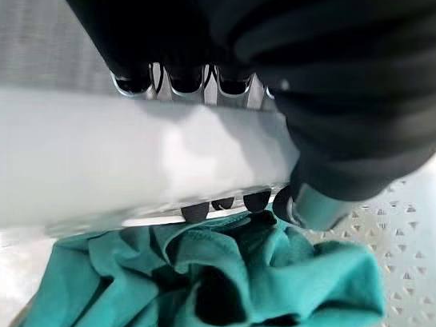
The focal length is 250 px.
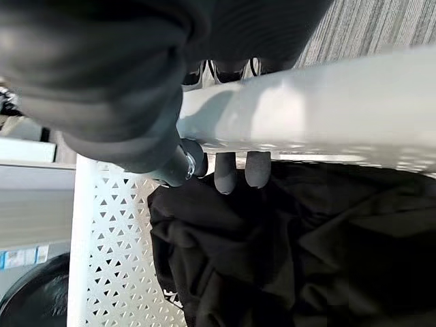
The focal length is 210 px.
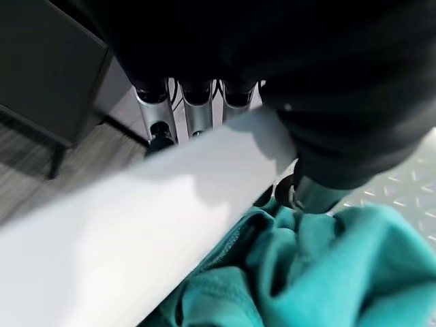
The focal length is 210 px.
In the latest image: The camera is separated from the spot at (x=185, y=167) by 2.9 inches.
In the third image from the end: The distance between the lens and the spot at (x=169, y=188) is 3.1 inches.
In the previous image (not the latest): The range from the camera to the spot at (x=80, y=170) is 7.1 inches.
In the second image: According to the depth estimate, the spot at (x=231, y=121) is 3.7 inches from the camera.
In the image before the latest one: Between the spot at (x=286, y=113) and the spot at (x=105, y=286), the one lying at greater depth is the spot at (x=105, y=286).
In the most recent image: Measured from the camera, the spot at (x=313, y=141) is 2.9 inches away.
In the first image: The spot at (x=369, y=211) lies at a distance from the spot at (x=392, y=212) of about 0.5 inches.
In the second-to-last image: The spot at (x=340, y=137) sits 2.7 inches from the camera.
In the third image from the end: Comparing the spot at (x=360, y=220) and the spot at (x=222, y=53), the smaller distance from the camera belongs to the spot at (x=222, y=53).
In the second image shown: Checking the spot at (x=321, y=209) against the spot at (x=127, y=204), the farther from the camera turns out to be the spot at (x=127, y=204).
